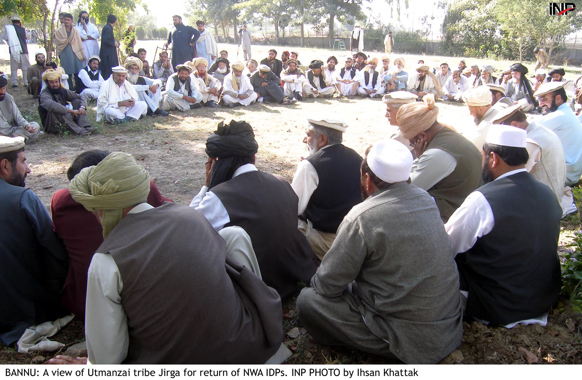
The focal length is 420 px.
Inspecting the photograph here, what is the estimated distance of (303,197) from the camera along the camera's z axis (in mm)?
3219

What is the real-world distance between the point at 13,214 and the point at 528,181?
2954 mm

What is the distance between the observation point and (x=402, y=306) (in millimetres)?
2074

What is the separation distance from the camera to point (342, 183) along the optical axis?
3.19 metres

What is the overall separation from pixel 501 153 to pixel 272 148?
188 inches

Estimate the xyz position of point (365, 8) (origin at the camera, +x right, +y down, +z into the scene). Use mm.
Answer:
(6799, -16444, 38094)

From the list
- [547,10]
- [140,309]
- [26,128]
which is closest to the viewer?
[140,309]

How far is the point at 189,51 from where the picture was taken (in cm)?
1318

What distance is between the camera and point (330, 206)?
3.29 meters

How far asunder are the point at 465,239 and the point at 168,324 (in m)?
1.64

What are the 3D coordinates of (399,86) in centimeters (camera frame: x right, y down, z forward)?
(357, -339, 1380)

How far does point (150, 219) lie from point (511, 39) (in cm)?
2956

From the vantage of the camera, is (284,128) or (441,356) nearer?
(441,356)

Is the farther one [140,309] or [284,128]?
[284,128]

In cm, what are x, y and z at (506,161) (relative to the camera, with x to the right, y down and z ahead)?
(121, -16, 234)

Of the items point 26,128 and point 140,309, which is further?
point 26,128

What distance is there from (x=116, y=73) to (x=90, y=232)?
6.66 metres

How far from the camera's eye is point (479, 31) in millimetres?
28688

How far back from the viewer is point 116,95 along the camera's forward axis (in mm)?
8430

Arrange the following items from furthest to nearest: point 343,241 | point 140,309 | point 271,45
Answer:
1. point 271,45
2. point 343,241
3. point 140,309

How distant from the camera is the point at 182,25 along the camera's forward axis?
12.9 metres

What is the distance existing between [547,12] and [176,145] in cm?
2371

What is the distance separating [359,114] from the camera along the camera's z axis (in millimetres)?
9953
